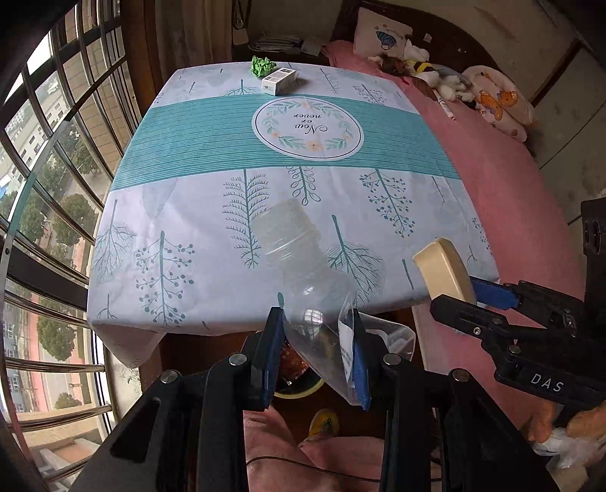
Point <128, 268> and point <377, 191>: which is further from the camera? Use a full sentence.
Comparing point <377, 191> and point <128, 268>, the more distant object is point <377, 191>.
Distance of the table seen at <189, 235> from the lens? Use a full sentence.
Along the camera's viewing axis, the table seen at <189, 235> is 25.5 cm out.
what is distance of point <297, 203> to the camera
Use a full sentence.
The distance between the lens and point <297, 203> is 29.9 cm.
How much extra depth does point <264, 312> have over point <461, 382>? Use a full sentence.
From the camera, point <264, 312> is more distant than point <461, 382> by 18.0 cm.
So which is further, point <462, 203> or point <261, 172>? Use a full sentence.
Comparing how far point <462, 203> and point <261, 172> are from the camera, the farther is point <462, 203>.
